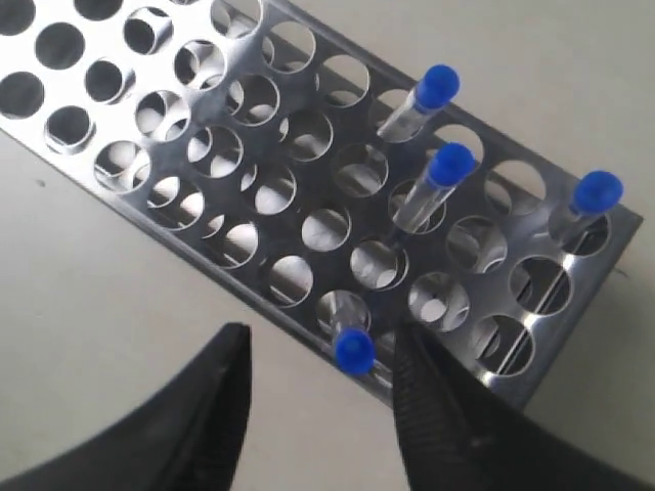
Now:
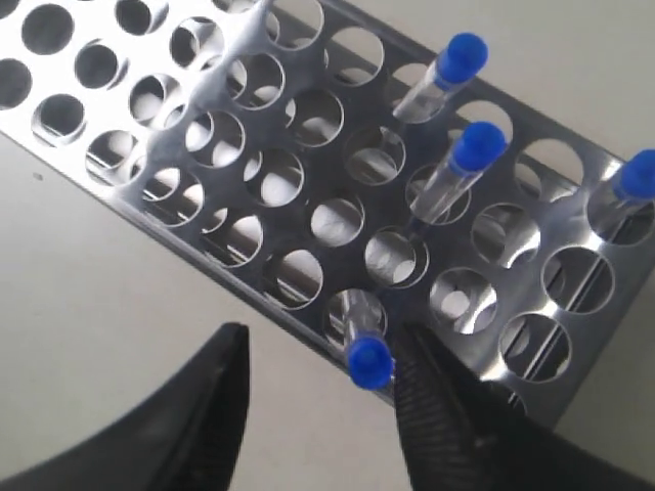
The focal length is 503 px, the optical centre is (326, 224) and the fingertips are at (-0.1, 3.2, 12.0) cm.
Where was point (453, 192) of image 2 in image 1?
[430, 205]
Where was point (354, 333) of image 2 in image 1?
[340, 328]
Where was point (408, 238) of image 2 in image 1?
[391, 248]
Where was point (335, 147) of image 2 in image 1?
[324, 162]
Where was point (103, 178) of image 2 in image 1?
[107, 185]
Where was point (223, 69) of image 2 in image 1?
[223, 87]
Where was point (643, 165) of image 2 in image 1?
[593, 183]
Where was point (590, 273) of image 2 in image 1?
[552, 281]
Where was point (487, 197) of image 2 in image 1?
[461, 210]
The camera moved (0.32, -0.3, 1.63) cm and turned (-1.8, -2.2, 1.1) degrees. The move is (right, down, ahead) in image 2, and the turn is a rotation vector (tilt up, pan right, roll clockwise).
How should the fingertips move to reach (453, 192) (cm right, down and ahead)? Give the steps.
Match in image 1: (430, 205)
Lens distortion: small
Without the rotation = (430, 205) rotated by (1.8, 2.2, -1.1) degrees = (450, 187)
Shift in y = 187 - 192 = -5 px, too small to triangulate
Depth ≈ 16.6 cm
Right of the camera = (x - centre x) × depth / focal length = (453 - 326) × 16.6 / 503 = 4.2 cm
Down from the camera = (y - centre y) × depth / focal length = (192 - 224) × 16.6 / 503 = -1.1 cm
Offset = (right, down, depth) - fingertips = (4.2, -1.1, 16.6) - (-0.1, 3.2, 12.0) = (4.3, -4.3, 4.6) cm
Would closing now pinch that exact spot? no
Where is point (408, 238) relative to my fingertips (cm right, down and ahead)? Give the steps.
Match in image 1: (391, 248)
Lens distortion: small
Without the rotation = (391, 248) rotated by (1.8, 2.2, -1.1) degrees = (411, 231)
Shift in y = 231 - 238 = -7 px, too small to triangulate
Depth ≈ 17.4 cm
Right of the camera = (x - centre x) × depth / focal length = (408 - 326) × 17.4 / 503 = 2.8 cm
Down from the camera = (y - centre y) × depth / focal length = (238 - 224) × 17.4 / 503 = 0.5 cm
Offset = (right, down, depth) - fingertips = (2.8, 0.5, 17.4) - (-0.1, 3.2, 12.0) = (2.9, -2.7, 5.4) cm
Would closing now pinch that exact spot? no
